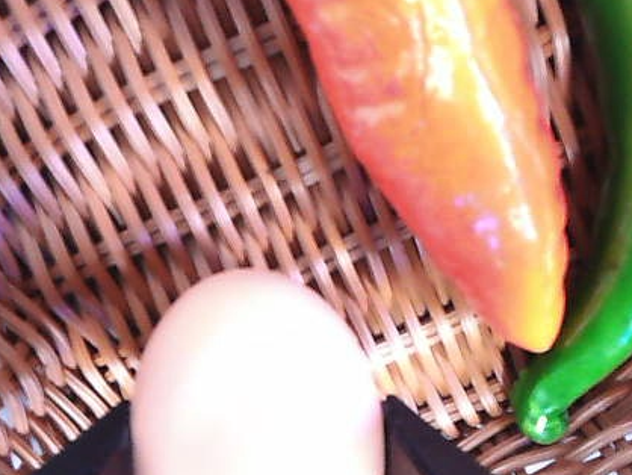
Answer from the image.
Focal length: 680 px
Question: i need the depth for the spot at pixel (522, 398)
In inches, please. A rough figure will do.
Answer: about 6 in

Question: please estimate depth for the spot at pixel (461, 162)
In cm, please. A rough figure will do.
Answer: about 11 cm

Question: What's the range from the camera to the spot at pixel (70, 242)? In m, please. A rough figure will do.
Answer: about 0.14 m

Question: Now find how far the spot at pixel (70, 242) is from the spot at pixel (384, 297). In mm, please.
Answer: about 65 mm

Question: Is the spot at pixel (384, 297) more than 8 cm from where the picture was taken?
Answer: yes

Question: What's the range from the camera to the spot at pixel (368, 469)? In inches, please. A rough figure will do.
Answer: about 4 in

